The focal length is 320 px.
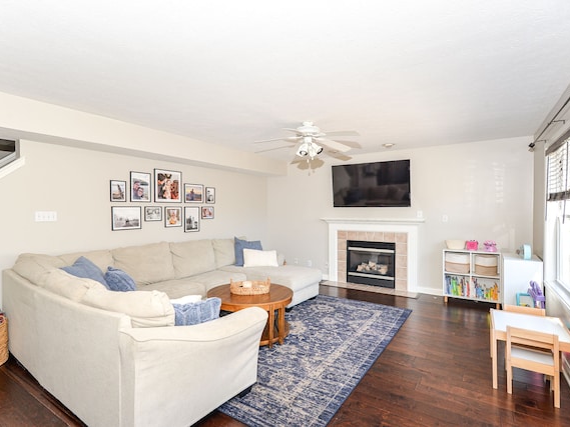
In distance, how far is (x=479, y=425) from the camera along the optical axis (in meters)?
2.16

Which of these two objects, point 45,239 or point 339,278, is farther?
point 339,278

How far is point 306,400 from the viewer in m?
2.36

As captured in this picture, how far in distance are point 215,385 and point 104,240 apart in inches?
111

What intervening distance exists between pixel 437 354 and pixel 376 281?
8.65 ft

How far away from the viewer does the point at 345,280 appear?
6109 mm

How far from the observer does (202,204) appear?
5472 mm

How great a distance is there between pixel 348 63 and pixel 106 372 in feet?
8.14

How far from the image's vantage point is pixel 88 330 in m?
1.88

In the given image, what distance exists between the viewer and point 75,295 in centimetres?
210

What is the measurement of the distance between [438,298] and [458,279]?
42cm

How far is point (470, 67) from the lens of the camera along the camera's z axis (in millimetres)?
2362

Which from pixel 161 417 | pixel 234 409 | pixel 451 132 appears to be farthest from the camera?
pixel 451 132

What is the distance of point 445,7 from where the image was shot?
1.65m

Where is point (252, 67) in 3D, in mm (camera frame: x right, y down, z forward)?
(-232, -1046, 2302)

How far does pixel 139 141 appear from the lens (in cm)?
384

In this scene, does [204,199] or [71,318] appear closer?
[71,318]

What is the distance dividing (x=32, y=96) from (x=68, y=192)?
1.19m

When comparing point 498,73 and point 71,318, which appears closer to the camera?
point 71,318

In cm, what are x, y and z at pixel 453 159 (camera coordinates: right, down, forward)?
(263, -85, 520)

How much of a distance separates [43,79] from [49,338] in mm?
1958

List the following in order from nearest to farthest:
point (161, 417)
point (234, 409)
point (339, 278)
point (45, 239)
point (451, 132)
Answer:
point (161, 417) → point (234, 409) → point (45, 239) → point (451, 132) → point (339, 278)

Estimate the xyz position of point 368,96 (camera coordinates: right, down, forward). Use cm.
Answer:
(74, -105, 293)
